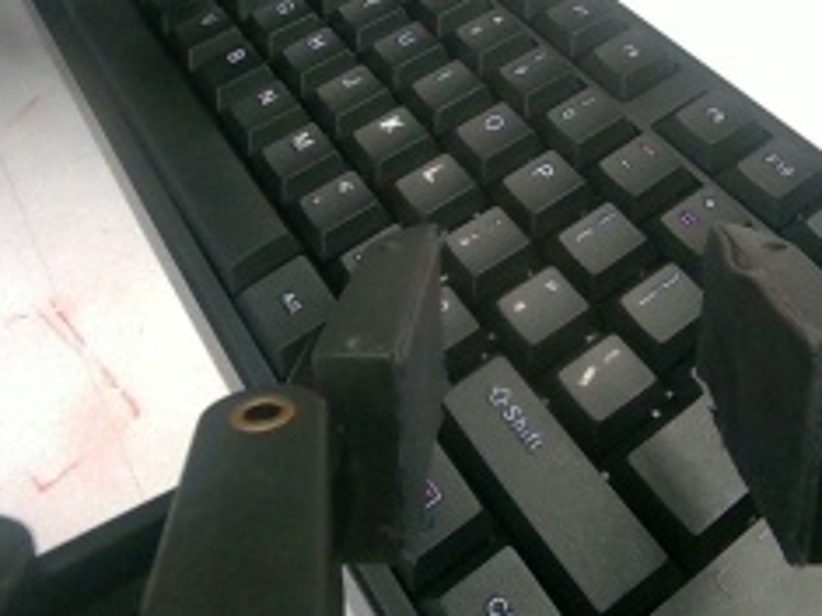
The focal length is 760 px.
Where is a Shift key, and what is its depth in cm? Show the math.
Pixel: (592, 551)
Endpoints: (456, 385), (640, 615)
Span in pixels = sqrt((640 - 456)^2 + (615 - 385)^2) = 295 px
Real span: about 4.8 cm
Depth = focal length * real span / span in pixels = 760 * 4.8 / 295 = 12.4 cm
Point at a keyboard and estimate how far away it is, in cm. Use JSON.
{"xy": [379, 78], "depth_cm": 19.4}
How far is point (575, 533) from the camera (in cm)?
12.3
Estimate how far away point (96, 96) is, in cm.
19.9
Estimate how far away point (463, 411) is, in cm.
13.6
